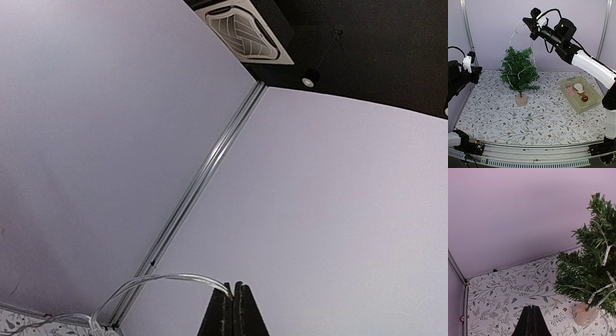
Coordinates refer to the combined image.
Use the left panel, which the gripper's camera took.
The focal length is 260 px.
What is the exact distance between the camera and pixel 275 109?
28.08 inches

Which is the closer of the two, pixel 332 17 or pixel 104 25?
pixel 104 25

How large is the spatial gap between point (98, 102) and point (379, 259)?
66.9 centimetres

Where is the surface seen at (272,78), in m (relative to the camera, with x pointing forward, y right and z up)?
(3.480, 0.688, 1.288)

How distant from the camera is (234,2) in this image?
2044 mm

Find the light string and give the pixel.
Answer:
(169,274)

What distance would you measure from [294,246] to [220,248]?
198mm

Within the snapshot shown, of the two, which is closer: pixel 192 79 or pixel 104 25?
pixel 104 25

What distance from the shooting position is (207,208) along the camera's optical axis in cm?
70.8

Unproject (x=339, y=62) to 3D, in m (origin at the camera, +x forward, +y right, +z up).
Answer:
(2.961, 1.520, 1.397)

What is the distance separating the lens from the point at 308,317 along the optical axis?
1.360ft

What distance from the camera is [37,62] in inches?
16.46

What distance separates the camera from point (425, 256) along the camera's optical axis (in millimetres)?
326

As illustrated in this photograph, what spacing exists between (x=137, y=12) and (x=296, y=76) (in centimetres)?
300.7

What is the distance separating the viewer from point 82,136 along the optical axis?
20.93 inches

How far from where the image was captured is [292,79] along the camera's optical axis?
3260mm

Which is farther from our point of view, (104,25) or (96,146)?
(96,146)

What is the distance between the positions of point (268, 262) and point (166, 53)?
1.811 ft
